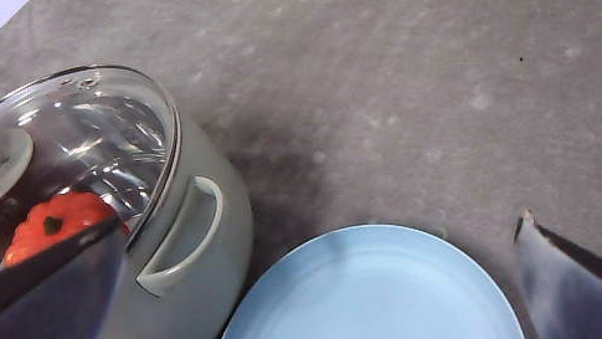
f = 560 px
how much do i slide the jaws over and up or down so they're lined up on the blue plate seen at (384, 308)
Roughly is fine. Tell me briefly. 0.04 metres right and 0.19 metres down.
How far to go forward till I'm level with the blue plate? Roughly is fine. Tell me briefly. 0.20 metres from the fingertips.
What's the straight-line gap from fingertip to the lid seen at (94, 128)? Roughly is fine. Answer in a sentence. It measures 0.38 metres.
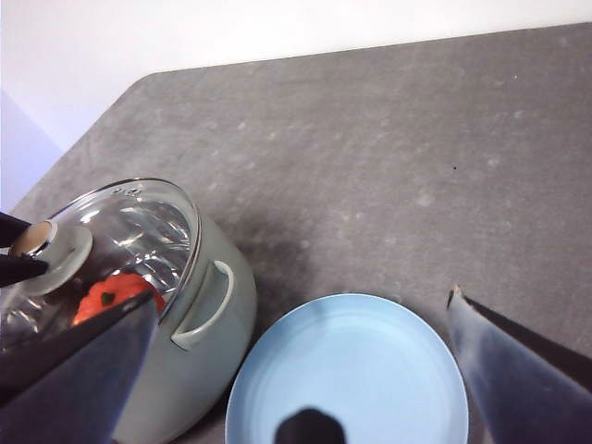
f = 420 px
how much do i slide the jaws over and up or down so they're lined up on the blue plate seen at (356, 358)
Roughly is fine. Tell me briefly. 0.05 metres right and 0.18 metres down.
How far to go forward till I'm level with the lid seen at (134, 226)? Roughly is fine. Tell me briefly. 0.32 metres from the fingertips.
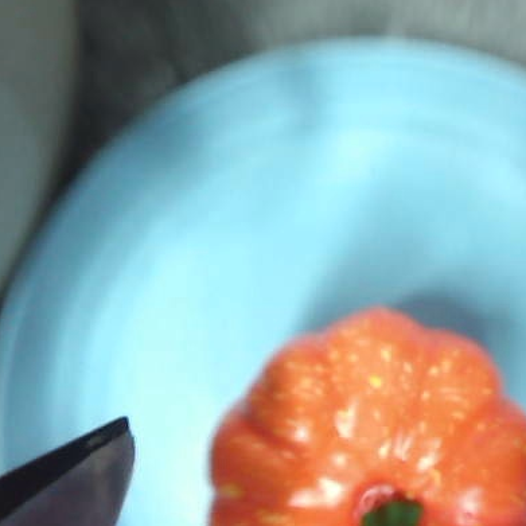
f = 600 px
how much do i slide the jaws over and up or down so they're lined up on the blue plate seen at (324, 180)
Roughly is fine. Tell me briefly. 0.01 metres left and 0.04 metres up.
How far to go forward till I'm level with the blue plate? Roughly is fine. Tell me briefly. 0.08 metres from the fingertips.
